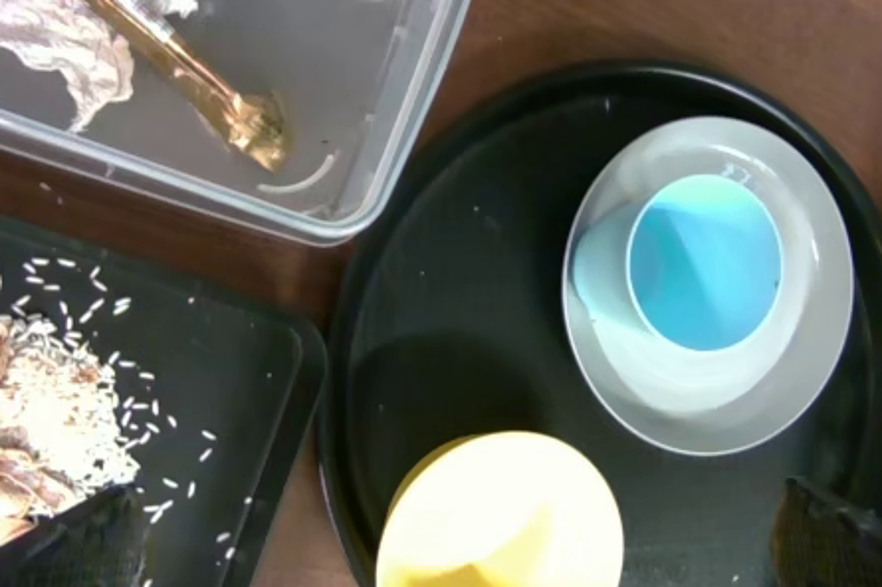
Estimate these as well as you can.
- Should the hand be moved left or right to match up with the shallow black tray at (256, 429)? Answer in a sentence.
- To center on the shallow black tray at (256, 429), the arm must translate left.
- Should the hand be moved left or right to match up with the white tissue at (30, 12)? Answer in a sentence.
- To center on the white tissue at (30, 12), the arm must translate left.
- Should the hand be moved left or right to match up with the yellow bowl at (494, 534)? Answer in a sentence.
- To center on the yellow bowl at (494, 534), the arm must translate right.
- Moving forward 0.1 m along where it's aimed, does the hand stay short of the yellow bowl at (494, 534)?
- yep
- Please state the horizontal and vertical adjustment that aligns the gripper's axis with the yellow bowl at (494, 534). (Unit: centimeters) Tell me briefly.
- You'd move 1.5 cm right and 19.5 cm down.
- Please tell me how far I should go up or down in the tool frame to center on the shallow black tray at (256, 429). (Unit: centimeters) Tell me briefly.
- Shift 12.7 cm down.
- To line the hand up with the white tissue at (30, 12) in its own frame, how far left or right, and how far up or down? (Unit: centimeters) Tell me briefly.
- Go 18.5 cm left and 5.8 cm up.
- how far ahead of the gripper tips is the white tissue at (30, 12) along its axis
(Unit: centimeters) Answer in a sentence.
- The approach-axis offset between the TCP and the white tissue at (30, 12) is 22.4 cm.
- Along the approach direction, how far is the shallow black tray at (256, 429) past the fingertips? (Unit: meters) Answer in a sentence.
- In the gripper's forward direction, the gap from the tips to the shallow black tray at (256, 429) measures 0.180 m.
